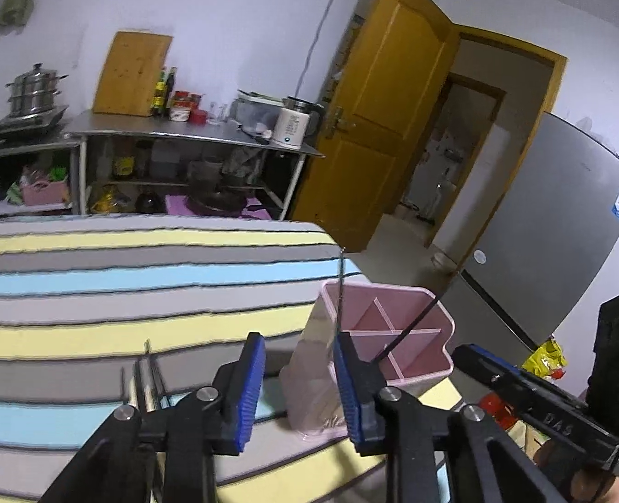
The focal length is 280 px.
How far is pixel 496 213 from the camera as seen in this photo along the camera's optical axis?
0.912 m

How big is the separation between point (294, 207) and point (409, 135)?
0.957m

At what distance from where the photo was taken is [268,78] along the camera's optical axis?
1392 mm

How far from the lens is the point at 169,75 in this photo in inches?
42.34

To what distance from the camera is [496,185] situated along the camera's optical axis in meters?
2.291

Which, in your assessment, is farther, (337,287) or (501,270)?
(501,270)

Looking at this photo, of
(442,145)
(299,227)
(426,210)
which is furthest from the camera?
(426,210)

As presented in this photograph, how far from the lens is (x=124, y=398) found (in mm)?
206

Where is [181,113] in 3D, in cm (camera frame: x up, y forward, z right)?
(68.1, 114.8, -61.4)

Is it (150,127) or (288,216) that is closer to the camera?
(150,127)

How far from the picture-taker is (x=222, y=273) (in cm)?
41.8

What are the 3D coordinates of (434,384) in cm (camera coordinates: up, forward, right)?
(-13.7, 25.1, 13.2)

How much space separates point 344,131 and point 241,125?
0.556 m

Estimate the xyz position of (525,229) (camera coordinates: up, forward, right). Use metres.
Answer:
(0.093, 0.813, 0.798)

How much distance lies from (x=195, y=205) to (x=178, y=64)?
769mm

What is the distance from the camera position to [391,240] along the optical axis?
107.51 inches

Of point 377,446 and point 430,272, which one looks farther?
point 430,272

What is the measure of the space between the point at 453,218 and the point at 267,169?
2105 mm

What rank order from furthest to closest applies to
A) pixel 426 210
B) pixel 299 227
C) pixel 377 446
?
pixel 426 210 > pixel 299 227 > pixel 377 446

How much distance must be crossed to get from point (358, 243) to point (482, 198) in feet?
4.860

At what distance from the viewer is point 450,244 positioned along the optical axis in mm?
2781

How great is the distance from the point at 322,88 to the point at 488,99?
2.152 m

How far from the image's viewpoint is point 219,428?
0.064 meters
